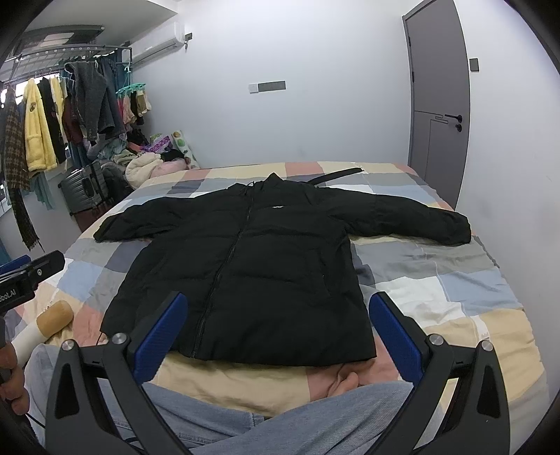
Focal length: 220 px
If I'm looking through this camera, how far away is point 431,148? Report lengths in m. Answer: 1.38
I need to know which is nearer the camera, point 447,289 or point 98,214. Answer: point 447,289
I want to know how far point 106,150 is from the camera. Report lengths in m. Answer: 1.64
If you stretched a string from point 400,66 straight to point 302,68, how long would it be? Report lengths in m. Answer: 0.99
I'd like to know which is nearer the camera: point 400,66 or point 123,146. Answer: point 400,66
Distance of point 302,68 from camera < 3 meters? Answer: yes
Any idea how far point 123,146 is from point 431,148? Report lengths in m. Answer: 2.96
